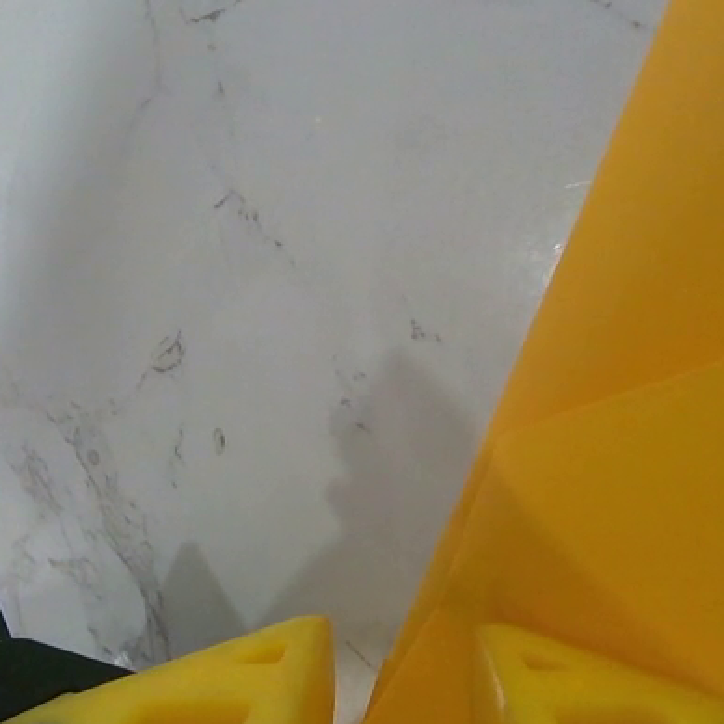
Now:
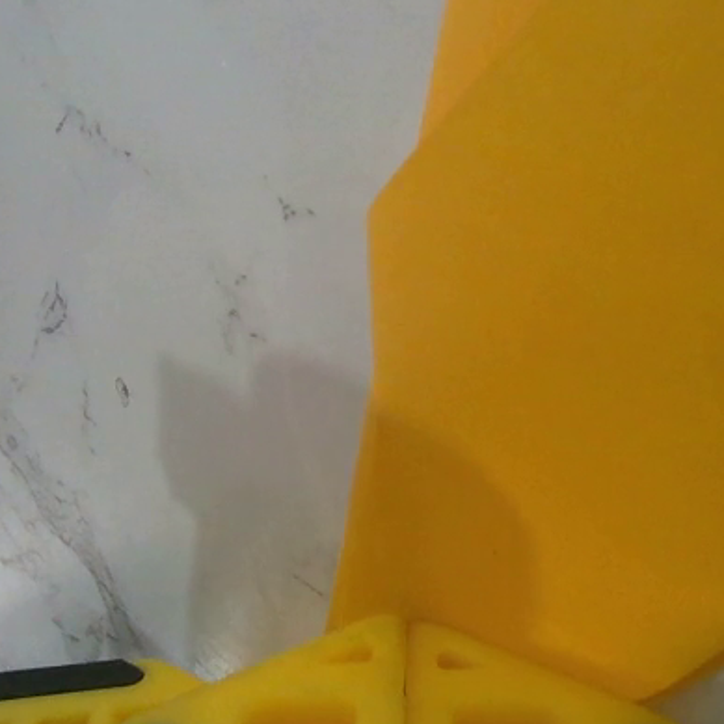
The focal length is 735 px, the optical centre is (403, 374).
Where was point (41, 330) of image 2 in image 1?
[152, 367]
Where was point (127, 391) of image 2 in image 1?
[224, 442]
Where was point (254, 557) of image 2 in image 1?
hidden
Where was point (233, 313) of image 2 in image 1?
[345, 402]
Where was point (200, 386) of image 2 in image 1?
[297, 455]
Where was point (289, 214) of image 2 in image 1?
[418, 335]
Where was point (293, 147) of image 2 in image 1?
[434, 282]
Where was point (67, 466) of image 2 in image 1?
[145, 492]
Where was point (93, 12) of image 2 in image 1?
[277, 122]
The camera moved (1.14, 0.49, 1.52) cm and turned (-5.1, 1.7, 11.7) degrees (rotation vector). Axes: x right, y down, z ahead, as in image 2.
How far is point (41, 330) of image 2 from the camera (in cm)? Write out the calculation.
In image 1: (152, 367)
Lens distortion: small
Corrected for the turn = (152, 367) rotated by (5.1, -1.7, -11.7) degrees = (124, 355)
Shift in x = 124 - 41 = 83 px
Pixels from centre = 124 - 403 = -279 px
Depth = (focal length × move right - pixels from centre × move ahead) / shift = (735 × 1.14 - (-279) × 1.52) / 83 = (837.9 - (-424.08)) / 83 = 1261.98 / 83 = 15.2 cm
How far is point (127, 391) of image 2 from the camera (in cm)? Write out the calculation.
In image 1: (224, 442)
Lens distortion: small
Corrected for the turn = (224, 442) rotated by (5.1, -1.7, -11.7) degrees = (213, 414)
Shift in x = 213 - 127 = 86 px
Pixels from centre = 213 - 403 = -190 px
Depth = (focal length × move right - pixels from centre × move ahead) / shift = (735 × 1.14 - (-190) × 1.52) / 86 = (837.9 - (-288.8)) / 86 = 1126.7 / 86 = 13.1 cm
